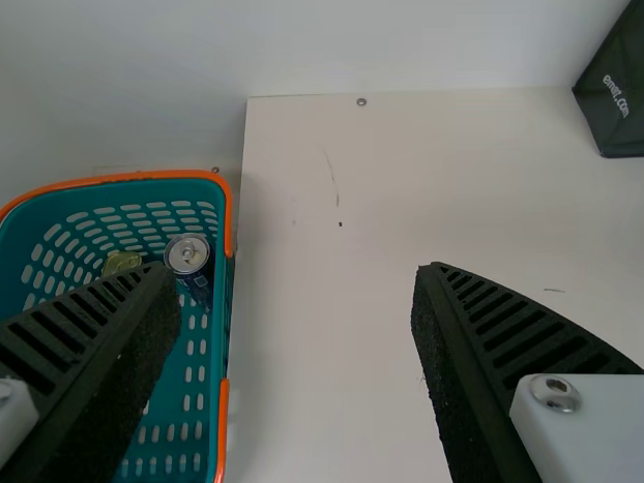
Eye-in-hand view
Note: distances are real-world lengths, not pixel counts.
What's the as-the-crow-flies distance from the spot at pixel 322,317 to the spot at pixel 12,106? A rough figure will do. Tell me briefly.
Somewhere around 53 cm.

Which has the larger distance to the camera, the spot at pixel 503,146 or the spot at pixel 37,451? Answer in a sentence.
The more distant is the spot at pixel 503,146.

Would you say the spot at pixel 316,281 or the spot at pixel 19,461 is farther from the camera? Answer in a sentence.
The spot at pixel 316,281 is farther.

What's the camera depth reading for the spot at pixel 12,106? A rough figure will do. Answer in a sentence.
Its depth is about 56 cm.

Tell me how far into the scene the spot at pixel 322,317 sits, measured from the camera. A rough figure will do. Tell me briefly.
Roughly 45 cm.

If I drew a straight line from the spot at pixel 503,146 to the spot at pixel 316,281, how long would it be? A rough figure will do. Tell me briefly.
Straight line: 32 cm.

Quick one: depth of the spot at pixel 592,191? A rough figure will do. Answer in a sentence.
That's 51 cm.

